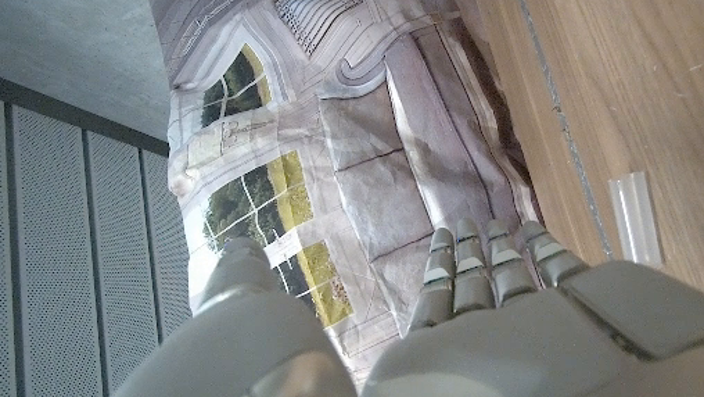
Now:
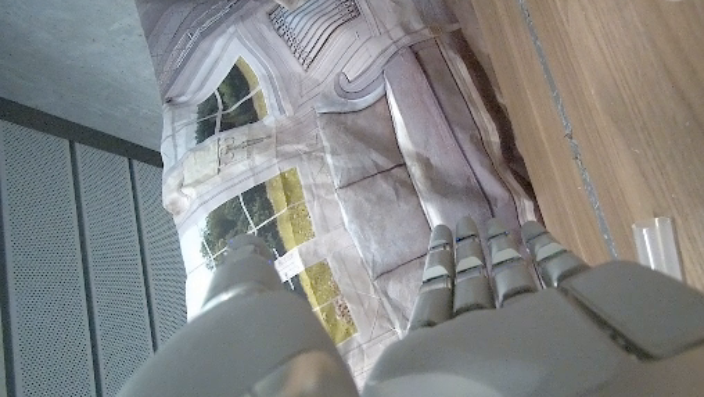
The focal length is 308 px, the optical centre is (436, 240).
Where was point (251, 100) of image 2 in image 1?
[256, 87]
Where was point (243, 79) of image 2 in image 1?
[248, 67]
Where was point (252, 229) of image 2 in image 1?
[253, 210]
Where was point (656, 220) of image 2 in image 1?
[631, 175]
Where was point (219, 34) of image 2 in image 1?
[226, 21]
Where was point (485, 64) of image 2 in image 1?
[484, 51]
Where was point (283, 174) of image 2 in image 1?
[284, 156]
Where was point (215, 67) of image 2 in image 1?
[221, 54]
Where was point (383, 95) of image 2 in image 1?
[383, 81]
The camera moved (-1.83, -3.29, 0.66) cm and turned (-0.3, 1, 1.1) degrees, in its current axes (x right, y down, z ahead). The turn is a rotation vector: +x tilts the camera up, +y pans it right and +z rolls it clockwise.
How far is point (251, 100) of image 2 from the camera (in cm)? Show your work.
In image 1: (256, 87)
Lens distortion: small, but non-square pixels can throw off triangulation
Estimated depth ≈ 74.6 cm
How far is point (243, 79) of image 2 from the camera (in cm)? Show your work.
In image 1: (248, 67)
Lens distortion: small, but non-square pixels can throw off triangulation
Estimated depth ≈ 75.3 cm
